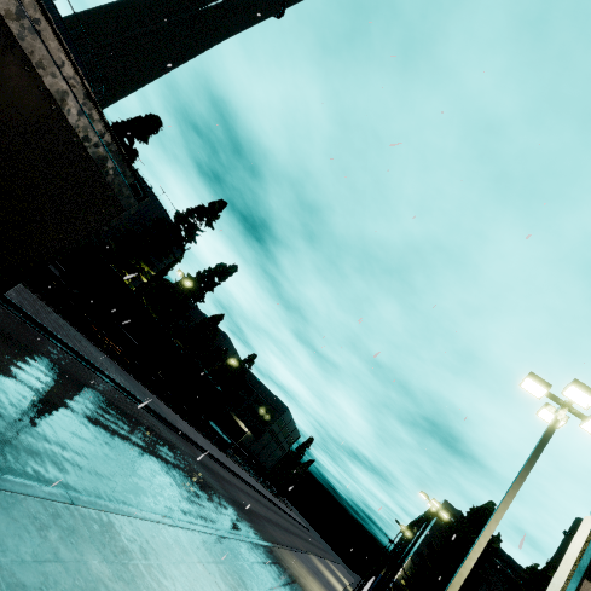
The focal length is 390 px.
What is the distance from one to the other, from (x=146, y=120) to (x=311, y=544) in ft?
231

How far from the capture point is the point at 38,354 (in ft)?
49.5

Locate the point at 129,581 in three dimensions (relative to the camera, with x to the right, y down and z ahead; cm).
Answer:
(-286, 503, 701)

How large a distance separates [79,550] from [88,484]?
3519 millimetres

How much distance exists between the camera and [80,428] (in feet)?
40.8

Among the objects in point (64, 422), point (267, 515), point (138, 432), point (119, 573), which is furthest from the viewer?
point (267, 515)

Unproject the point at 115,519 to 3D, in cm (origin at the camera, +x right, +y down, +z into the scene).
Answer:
(-379, 478, 856)

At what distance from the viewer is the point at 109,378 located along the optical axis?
915 inches

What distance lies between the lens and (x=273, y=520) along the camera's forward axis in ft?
144

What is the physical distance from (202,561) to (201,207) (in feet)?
127

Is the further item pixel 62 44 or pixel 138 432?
pixel 138 432

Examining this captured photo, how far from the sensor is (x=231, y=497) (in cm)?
2910

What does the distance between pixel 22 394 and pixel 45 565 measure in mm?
6386

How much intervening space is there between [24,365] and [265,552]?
51.4 ft

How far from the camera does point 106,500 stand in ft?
31.3

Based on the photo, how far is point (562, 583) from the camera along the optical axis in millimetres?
8208

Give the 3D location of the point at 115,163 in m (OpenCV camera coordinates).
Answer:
(-1.36, -1.01, 3.09)

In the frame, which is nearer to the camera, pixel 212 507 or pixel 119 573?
pixel 119 573

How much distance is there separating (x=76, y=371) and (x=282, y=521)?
45.0 metres

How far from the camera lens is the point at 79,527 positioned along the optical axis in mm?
7059

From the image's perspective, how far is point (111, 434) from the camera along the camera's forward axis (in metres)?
14.9

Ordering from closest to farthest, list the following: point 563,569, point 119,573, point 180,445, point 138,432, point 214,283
point 119,573 → point 563,569 → point 138,432 → point 180,445 → point 214,283

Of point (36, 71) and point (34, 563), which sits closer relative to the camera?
point (36, 71)
